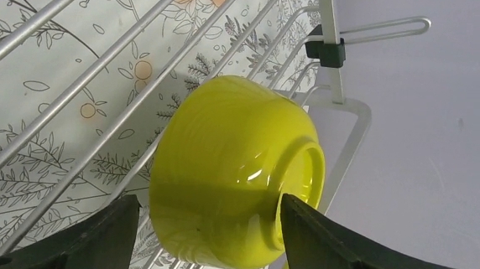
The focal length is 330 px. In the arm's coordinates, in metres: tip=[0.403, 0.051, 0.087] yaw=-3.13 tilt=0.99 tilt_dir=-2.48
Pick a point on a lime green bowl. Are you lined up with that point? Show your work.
Lime green bowl: pixel (228, 173)
Spot straight below the gripper: (208, 201)
Error right in the picture ~ 0.002 m
Error up in the picture ~ 0.015 m
Picture right, in the arm's axes = (cos(yaw), sin(yaw)) = (cos(-3.13), sin(-3.13)) = (-1.000, -0.012)
Picture up, in the arm's axes = (-sin(yaw), cos(yaw)) = (0.012, -1.000)
Move = error right * picture right + error up * picture up = 0.002 * (-1.000, -0.012) + 0.015 * (0.012, -1.000) = (-0.002, -0.015) m
New position = tip + move = (0.403, 0.051) + (-0.002, -0.015) = (0.401, 0.036) m
Length of the move = sqrt((-0.002)**2 + (-0.015)**2) = 0.015 m
Lined up (within 0.02 m)? 0.015 < 0.02, so yes
